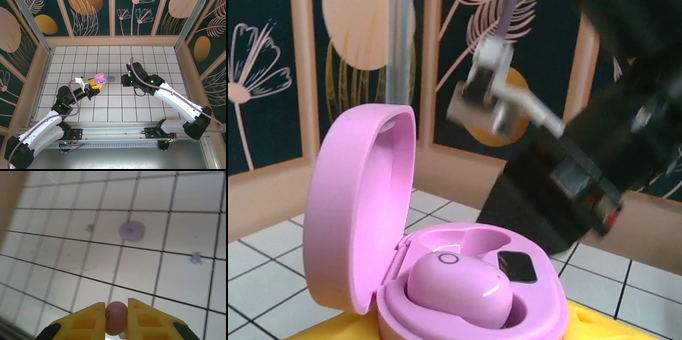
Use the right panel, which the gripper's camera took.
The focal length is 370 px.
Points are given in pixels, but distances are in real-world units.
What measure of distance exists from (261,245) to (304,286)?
15.0 cm

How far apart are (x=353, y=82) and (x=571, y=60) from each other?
1.496ft

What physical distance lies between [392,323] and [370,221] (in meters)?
0.032

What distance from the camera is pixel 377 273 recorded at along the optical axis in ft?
0.269

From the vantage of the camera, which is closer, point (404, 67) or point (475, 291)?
point (475, 291)

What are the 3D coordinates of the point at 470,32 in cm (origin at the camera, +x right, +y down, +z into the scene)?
(3.3, -29.7, 80.7)

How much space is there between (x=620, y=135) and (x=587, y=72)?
1.825 feet

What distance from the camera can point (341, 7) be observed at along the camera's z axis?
74.1 cm

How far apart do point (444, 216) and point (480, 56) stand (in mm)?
581

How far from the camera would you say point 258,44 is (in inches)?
24.04

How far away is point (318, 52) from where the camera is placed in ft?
2.346

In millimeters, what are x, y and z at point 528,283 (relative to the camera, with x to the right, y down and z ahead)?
(16, 24, 77)

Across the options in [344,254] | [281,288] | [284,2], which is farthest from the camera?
[284,2]

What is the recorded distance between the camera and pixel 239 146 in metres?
0.618

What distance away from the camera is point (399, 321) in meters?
0.065

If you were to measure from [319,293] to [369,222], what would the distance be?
0.029m

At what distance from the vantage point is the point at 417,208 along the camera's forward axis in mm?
810

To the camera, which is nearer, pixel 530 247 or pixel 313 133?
pixel 530 247

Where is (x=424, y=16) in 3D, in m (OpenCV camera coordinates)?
(-0.068, -0.347, 0.849)

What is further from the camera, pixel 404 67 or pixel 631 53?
pixel 404 67

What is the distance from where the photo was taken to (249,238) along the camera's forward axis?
639 mm

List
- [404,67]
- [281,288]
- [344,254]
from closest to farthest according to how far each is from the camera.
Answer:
[344,254] → [281,288] → [404,67]

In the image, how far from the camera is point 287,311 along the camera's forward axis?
47.9cm
